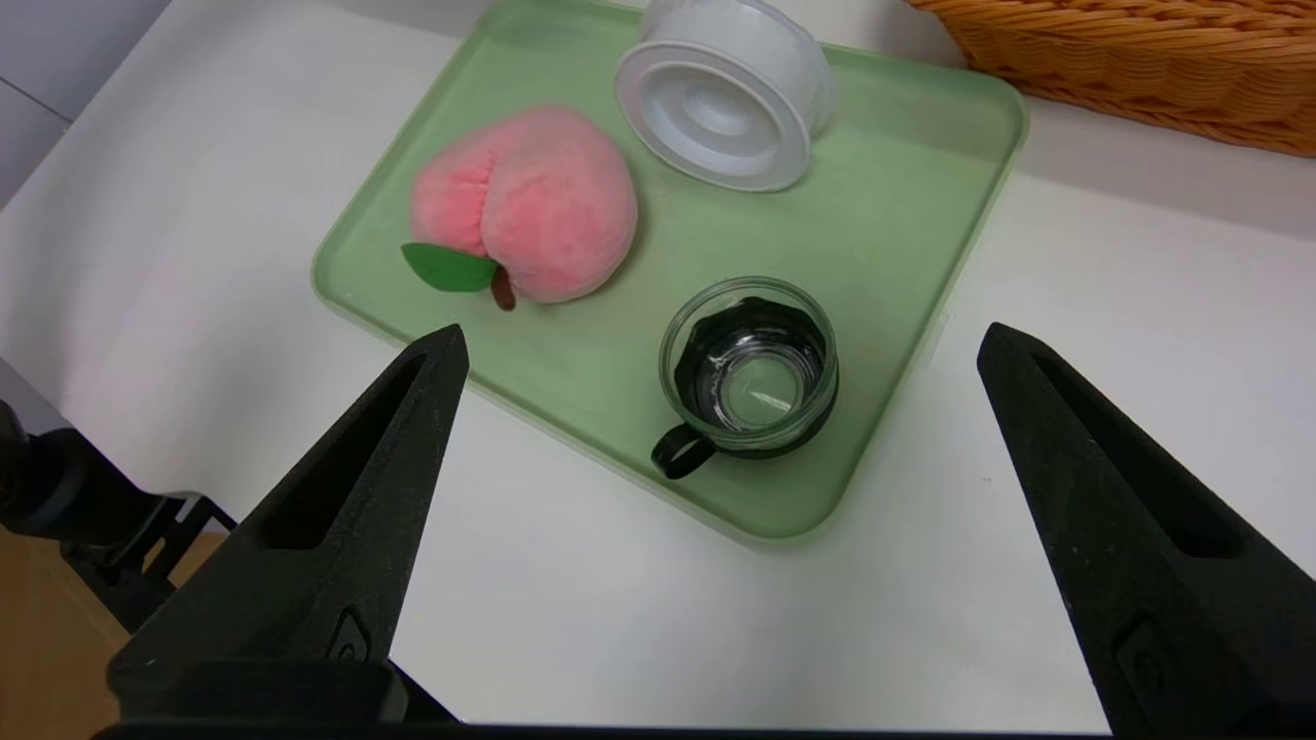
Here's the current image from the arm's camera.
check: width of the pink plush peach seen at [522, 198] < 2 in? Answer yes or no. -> No
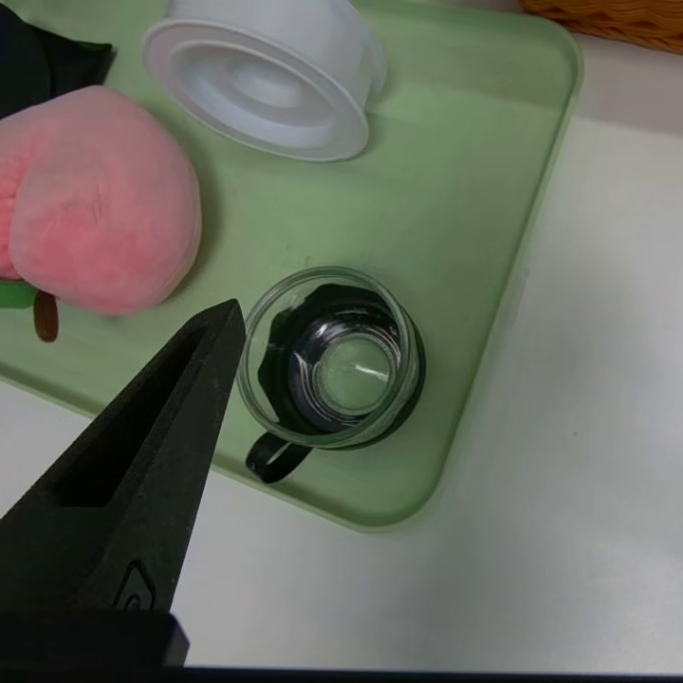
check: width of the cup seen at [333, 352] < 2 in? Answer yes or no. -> No
